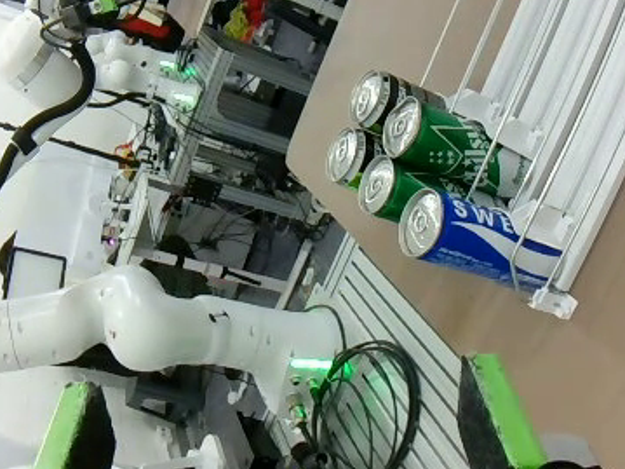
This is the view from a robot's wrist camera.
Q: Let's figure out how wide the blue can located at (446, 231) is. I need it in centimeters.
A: about 4.9 cm
